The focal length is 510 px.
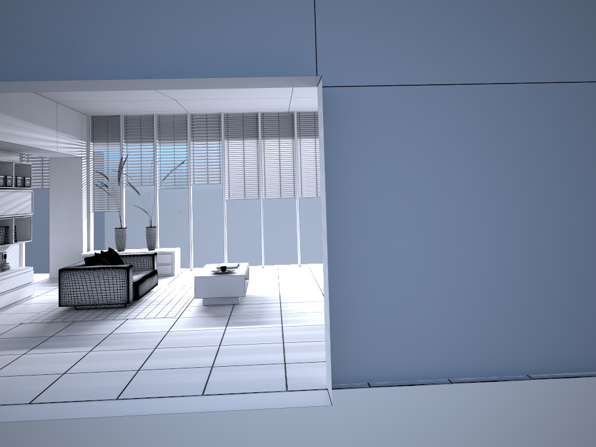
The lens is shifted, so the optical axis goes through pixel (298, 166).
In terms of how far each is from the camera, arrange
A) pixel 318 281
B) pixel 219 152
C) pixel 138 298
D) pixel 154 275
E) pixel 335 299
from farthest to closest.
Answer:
pixel 219 152, pixel 318 281, pixel 154 275, pixel 138 298, pixel 335 299

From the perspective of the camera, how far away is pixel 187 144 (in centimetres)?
1012

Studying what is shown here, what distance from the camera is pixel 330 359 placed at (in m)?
3.44

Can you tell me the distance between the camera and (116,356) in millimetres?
4619

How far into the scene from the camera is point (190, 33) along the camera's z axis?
3879 millimetres

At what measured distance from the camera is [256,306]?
6530 mm

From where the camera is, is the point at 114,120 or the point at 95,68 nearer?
the point at 95,68

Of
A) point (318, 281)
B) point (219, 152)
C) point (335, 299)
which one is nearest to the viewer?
point (335, 299)

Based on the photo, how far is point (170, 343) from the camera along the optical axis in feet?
16.3

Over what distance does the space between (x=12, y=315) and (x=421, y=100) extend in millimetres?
5692

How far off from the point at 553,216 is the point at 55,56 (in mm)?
3956

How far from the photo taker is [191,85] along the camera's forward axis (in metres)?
3.72

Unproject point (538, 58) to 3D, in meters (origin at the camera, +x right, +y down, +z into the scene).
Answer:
(1.87, -0.84, 4.00)

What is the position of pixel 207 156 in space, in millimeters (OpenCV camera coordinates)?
(-1783, -201, 10108)

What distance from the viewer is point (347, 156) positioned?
12.7ft

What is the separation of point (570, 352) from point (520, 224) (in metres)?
1.03

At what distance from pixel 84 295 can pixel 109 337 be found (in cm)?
149

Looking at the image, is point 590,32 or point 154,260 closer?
point 590,32

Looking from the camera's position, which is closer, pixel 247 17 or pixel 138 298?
pixel 247 17

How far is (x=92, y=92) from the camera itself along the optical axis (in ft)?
25.8

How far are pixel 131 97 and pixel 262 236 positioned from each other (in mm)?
3596

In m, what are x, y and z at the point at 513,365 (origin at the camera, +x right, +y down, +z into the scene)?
(1.62, 1.50, 3.86)

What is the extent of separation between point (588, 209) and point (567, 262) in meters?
0.45
